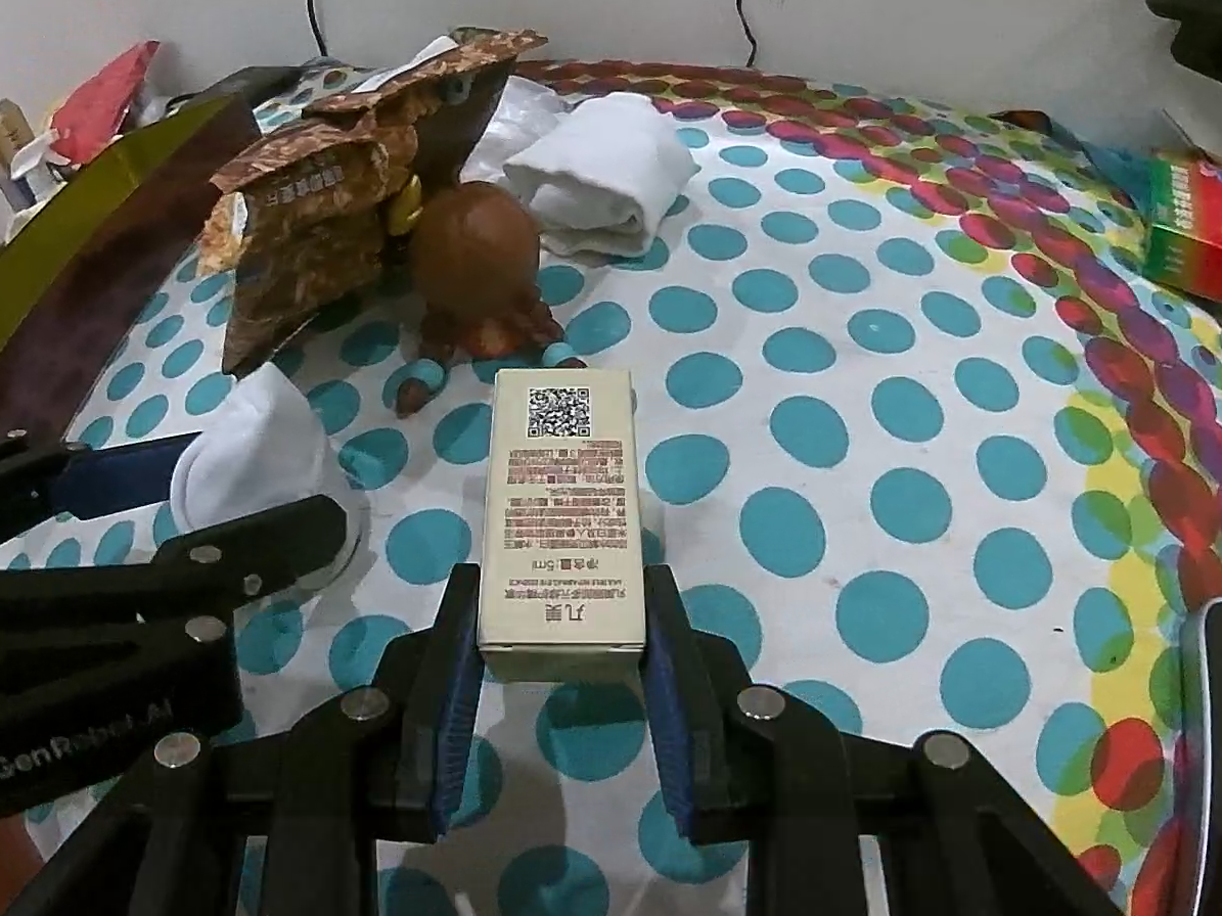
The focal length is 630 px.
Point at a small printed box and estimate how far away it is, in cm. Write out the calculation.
Position in the image: (561, 516)
Edge pixels: (485, 520), (640, 520)
Span in pixels = 640 - 485 = 155 px
Real span ≈ 2.8 cm
Distance = focal length · real span / span in pixels = 630 · 2.8 / 155 = 11.4 cm
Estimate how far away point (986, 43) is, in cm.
26.7
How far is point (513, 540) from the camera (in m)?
0.111
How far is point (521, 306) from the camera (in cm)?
19.7
